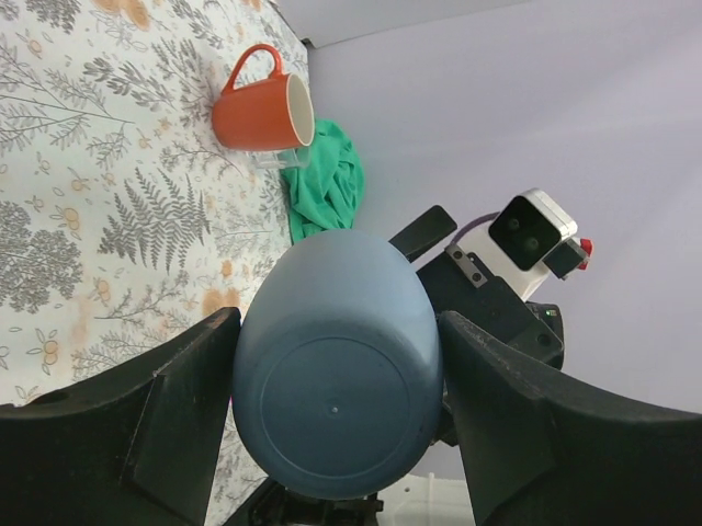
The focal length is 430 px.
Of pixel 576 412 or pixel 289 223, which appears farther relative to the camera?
pixel 289 223

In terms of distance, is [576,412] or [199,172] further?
[199,172]

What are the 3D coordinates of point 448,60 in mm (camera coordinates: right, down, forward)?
(202, -394, 816)

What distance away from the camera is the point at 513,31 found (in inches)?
30.82

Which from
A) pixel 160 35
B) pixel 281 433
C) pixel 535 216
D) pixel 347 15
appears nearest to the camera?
pixel 281 433

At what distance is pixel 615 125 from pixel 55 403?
2.895 ft

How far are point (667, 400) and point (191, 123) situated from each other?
0.828 meters

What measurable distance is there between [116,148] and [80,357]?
17.3 cm

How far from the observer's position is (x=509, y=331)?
26.5cm

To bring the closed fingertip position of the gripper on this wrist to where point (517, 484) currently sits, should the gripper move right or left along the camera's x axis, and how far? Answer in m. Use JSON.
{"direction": "right", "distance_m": 0.035}

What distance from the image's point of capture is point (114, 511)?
73mm

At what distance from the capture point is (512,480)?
0.278 ft

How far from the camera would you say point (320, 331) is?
0.102 meters

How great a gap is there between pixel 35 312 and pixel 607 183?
0.819 metres

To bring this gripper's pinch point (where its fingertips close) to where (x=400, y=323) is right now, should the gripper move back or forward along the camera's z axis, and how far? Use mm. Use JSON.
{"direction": "back", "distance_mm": 44}

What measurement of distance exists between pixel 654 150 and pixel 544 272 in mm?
607

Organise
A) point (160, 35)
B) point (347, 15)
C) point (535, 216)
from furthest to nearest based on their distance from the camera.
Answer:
1. point (347, 15)
2. point (160, 35)
3. point (535, 216)

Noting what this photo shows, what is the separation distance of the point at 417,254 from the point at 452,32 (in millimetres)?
711

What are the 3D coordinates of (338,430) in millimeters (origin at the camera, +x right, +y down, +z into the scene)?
(-1, 41, 107)

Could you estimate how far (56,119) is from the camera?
1.010 ft

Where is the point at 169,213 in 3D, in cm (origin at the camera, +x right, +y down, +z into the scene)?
(-16.9, -5.3, 41.9)

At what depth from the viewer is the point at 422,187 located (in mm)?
830

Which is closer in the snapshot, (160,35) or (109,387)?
(109,387)

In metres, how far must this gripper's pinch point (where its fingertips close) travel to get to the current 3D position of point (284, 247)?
0.533

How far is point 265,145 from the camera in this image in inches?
19.80

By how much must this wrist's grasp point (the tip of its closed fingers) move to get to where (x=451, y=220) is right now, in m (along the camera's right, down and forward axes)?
(0.074, -0.049, 0.137)

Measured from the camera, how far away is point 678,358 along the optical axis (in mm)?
695
